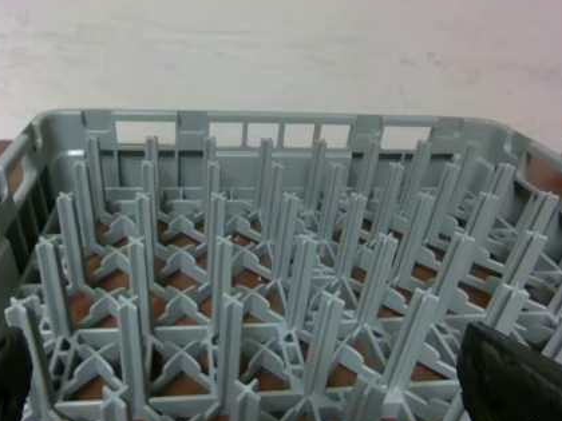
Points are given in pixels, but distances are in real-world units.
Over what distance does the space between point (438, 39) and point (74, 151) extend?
46.9cm

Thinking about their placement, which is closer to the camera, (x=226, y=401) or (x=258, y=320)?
(x=226, y=401)

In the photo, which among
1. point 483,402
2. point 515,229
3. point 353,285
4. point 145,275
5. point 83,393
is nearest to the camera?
point 483,402

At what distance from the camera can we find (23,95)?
0.534 m

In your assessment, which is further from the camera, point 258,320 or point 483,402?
point 258,320

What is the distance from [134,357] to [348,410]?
4.89 inches

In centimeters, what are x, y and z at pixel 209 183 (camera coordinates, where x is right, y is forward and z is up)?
(-6.8, 40.6, 2.5)

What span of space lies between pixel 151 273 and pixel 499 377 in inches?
11.67

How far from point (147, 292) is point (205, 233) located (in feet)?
0.367

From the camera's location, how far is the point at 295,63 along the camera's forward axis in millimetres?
566

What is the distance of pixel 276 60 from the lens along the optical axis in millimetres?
560

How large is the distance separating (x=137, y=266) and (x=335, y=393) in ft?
0.498

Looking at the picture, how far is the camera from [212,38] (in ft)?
1.753

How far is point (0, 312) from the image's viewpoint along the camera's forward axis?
0.286 meters

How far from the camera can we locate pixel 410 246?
38.1 cm

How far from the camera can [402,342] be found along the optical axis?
0.266 metres

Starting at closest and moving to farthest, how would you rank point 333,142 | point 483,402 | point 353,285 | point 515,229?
point 483,402 < point 353,285 < point 515,229 < point 333,142

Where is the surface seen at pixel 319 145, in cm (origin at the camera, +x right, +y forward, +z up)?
(3.9, 46.7, 7.0)

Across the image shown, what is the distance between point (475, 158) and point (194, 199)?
307 mm

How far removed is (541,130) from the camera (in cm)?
67.0

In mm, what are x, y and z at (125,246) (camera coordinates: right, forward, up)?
(-142, 383, -33)

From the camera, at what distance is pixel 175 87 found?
1.834 ft

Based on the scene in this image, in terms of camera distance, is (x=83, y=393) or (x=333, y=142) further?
(x=333, y=142)
